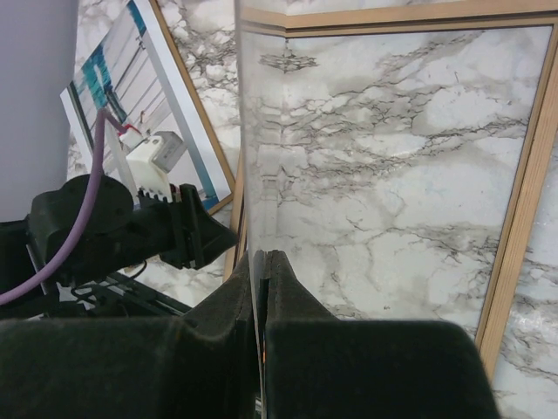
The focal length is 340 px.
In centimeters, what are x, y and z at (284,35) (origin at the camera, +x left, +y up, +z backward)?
(-0.4, 23.1, -44.7)

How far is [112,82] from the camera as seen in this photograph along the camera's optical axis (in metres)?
0.625

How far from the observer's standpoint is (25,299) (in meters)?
0.281

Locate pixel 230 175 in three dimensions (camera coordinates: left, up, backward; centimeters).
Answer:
(7.3, 5.1, -49.3)

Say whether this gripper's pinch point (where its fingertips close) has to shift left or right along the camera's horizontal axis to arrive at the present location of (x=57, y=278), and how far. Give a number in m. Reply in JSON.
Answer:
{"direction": "left", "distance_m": 0.192}

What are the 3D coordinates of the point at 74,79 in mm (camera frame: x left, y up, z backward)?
(420, 266, -687)

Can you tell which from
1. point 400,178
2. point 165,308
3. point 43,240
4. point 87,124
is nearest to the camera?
point 43,240

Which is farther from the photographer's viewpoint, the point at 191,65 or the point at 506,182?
the point at 191,65

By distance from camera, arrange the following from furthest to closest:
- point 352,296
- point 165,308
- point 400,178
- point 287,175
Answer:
1. point 165,308
2. point 287,175
3. point 352,296
4. point 400,178

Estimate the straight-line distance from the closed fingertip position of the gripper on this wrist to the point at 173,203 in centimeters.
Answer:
25.2

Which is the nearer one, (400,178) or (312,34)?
(400,178)

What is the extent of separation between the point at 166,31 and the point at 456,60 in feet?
1.431

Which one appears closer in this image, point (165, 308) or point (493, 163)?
point (493, 163)

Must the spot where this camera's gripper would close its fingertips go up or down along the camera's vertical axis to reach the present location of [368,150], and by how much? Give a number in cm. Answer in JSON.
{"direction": "up", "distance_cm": 9.0}

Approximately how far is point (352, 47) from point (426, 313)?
1.027ft

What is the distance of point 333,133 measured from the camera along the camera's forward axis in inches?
16.34

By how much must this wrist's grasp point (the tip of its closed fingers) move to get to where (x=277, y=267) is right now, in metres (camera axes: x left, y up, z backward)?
(-0.005, 0.001, 0.034)

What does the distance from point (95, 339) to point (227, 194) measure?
1.541ft

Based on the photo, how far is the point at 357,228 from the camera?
40.5cm

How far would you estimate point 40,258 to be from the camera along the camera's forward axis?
297 millimetres

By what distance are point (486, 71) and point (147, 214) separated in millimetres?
375

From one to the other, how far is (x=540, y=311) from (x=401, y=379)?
38.0 centimetres

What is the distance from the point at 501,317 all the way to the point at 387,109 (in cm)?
24.3

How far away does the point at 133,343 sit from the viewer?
0.032m

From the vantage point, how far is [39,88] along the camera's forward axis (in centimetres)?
68.9

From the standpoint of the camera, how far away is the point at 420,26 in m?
0.359

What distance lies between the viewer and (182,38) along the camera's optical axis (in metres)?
0.533
